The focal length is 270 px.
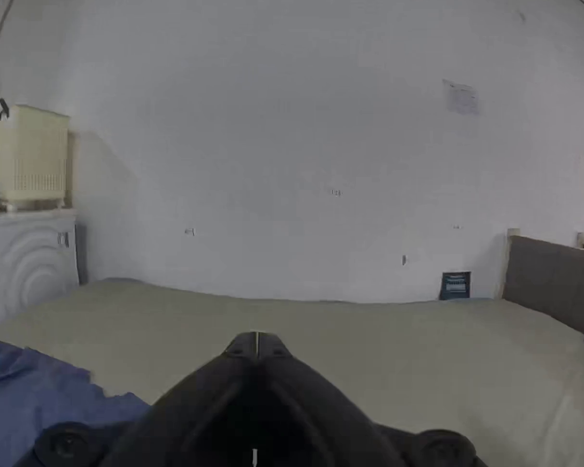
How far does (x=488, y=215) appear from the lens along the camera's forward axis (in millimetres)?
1158

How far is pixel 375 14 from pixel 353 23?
14.8 centimetres

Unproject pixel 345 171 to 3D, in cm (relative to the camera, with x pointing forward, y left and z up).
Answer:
(114.8, -23.3, 26.5)

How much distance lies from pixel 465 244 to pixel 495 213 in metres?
0.243

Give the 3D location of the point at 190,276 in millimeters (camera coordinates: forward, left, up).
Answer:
(1198, 466, -205)

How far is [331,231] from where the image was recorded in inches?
46.30

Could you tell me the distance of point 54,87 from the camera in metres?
1.088

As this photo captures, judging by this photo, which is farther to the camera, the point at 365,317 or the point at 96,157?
the point at 96,157

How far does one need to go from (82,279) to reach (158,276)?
1.717 ft

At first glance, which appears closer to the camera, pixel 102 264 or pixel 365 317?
pixel 365 317

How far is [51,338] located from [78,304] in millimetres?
281

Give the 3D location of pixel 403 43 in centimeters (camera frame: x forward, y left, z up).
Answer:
(106.3, -58.0, 91.4)

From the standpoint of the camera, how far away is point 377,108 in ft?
3.649

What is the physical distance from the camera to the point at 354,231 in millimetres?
1176

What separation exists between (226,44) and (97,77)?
77.4cm

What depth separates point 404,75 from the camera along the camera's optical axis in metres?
1.086

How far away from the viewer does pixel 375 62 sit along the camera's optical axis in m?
1.082

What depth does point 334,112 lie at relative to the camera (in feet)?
3.667

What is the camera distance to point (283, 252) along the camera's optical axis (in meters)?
1.183

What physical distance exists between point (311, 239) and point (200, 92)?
845 millimetres
